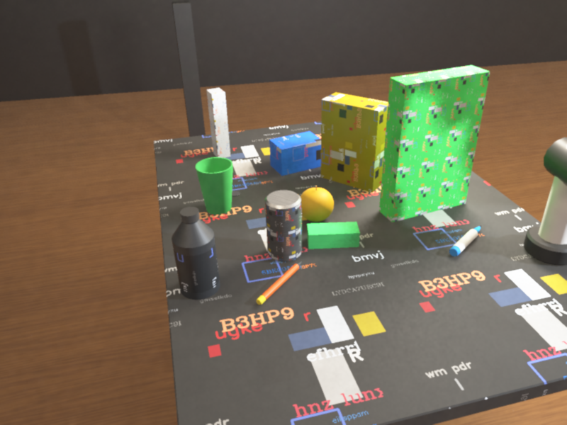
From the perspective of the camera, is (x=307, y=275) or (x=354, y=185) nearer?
(x=307, y=275)

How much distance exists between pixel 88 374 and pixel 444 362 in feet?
4.045

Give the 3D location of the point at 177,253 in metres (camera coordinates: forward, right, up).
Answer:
(0.811, -0.173, -0.068)

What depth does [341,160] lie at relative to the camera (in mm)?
1169

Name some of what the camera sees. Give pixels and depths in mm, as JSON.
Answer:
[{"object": "box", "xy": [353, 140], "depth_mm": 1125}, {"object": "marker", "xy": [464, 241], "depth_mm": 948}, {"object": "bottle", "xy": [195, 256], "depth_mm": 804}]

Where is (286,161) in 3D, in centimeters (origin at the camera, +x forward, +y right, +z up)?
(122.8, 0.8, 12.7)

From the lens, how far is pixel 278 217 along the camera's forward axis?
88.2 cm

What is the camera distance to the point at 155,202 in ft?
8.195

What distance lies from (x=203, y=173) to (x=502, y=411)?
108.8cm

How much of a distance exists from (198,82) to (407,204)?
2.019m

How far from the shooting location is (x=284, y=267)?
921 millimetres

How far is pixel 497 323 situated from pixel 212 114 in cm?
84.2

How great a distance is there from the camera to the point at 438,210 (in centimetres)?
107.9

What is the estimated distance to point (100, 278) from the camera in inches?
78.03

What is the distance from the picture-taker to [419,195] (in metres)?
1.037

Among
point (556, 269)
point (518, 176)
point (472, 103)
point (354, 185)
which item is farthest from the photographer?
point (518, 176)

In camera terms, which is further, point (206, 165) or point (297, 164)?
point (297, 164)

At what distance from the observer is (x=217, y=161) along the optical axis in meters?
1.093
